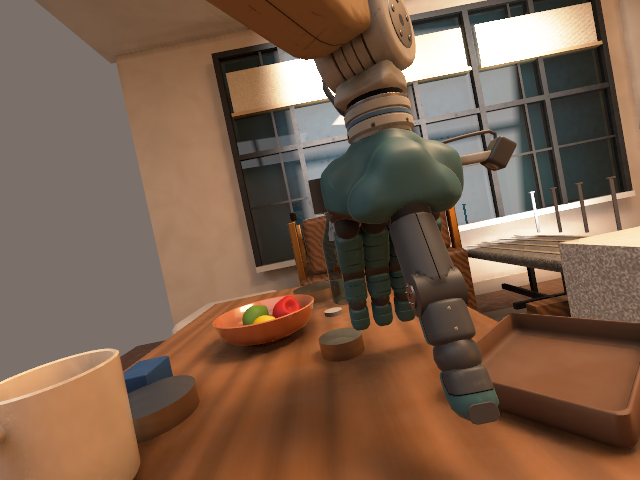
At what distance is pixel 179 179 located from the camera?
2819mm

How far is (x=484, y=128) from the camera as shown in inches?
106.92

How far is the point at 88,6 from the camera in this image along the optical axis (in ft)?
7.283

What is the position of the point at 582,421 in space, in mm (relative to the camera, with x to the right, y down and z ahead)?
(169, 117, 195)

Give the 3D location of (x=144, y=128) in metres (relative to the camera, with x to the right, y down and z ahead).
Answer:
(-1.626, -1.033, 2.800)

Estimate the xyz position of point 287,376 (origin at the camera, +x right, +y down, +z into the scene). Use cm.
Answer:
(-4.0, 16.8, 37.3)

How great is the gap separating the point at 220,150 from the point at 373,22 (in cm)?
284.3

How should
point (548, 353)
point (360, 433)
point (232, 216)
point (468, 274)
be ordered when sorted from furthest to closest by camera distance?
1. point (232, 216)
2. point (468, 274)
3. point (548, 353)
4. point (360, 433)

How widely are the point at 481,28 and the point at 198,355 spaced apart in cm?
343.1

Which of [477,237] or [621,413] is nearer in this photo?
[621,413]

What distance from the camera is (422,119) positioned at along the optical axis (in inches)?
106.61

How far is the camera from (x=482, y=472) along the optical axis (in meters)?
0.189

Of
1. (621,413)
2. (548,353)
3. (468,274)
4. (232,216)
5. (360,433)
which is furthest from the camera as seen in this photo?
(232,216)

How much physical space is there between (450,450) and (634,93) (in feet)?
13.863

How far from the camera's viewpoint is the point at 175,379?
0.372 meters

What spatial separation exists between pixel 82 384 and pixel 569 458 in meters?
0.327

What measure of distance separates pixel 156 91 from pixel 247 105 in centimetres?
89.9

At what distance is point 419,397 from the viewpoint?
0.278 meters

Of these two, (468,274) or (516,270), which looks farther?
(516,270)

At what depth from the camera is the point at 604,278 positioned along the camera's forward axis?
99.5cm

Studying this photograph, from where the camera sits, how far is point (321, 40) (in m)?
0.221

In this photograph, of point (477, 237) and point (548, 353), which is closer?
point (548, 353)

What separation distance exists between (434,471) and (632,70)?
4285mm
